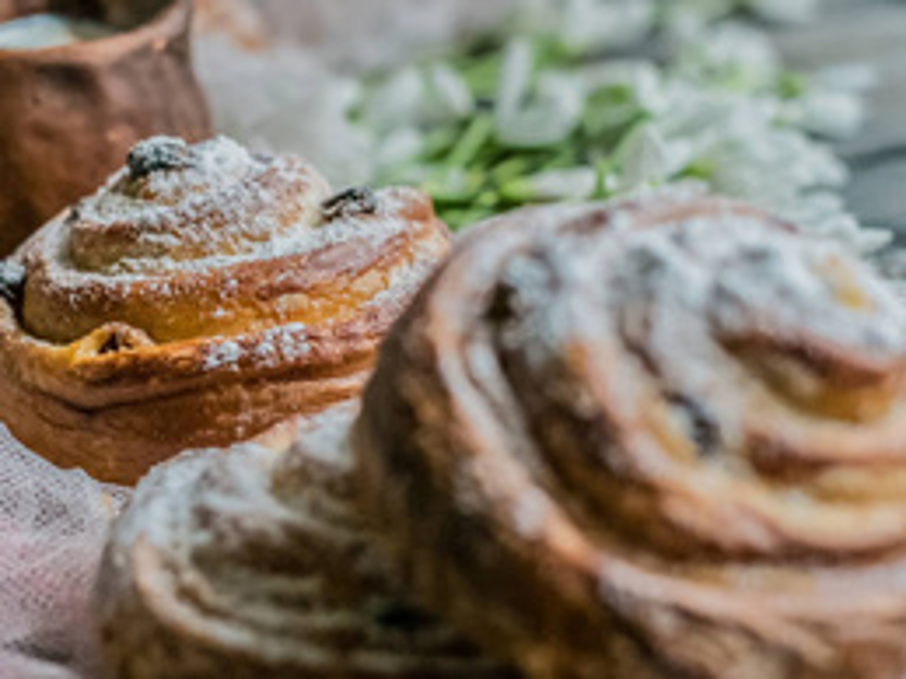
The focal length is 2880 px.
* **viewer distance to the white flower @ (736, 50):** 32.5 inches
* **farther one between the golden baked pastry @ (666, 463) and the wooden cup @ (1, 110):** the wooden cup
* **greater camera distance (the point at (753, 236), the point at (603, 127)):** the point at (603, 127)
